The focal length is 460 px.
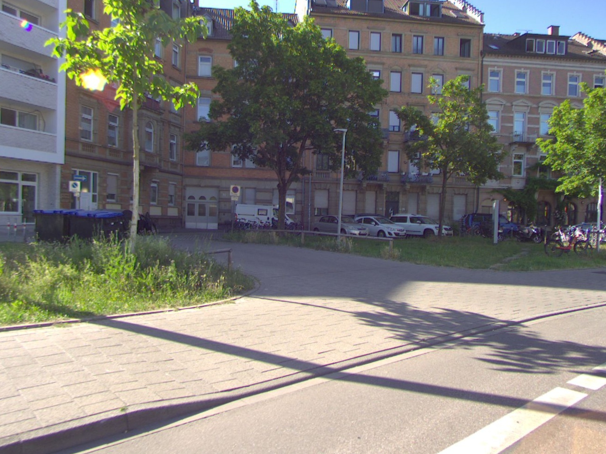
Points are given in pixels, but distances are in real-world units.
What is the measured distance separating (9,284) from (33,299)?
1.35 m

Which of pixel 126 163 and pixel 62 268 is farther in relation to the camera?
pixel 126 163

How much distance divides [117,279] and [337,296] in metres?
3.85

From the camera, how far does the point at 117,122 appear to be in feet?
100

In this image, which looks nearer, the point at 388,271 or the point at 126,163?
the point at 388,271

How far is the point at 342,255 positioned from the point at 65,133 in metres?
19.3

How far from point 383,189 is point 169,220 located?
1868cm

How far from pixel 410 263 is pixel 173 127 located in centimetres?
2778

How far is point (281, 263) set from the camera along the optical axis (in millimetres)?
13274

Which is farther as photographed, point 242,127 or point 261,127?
point 242,127

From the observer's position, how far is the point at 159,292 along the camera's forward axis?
7.53 metres

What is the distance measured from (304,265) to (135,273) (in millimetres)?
5567

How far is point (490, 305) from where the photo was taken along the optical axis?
844 centimetres

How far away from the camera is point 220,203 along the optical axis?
38.9m

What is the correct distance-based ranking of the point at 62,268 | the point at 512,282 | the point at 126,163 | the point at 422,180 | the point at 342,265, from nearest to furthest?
the point at 62,268, the point at 512,282, the point at 342,265, the point at 126,163, the point at 422,180

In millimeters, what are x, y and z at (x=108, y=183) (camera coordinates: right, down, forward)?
(-12955, -2793, 29718)

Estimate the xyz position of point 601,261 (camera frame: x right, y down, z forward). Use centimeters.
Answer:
(1046, 117, 1699)

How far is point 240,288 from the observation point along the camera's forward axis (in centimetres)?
838

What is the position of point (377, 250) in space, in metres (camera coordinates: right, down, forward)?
(2.74, 0.85, 17.41)

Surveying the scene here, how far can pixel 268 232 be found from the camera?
24755mm

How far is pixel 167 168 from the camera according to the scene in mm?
35997

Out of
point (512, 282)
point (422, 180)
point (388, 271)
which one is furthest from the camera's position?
point (422, 180)

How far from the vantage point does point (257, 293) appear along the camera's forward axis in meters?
8.32
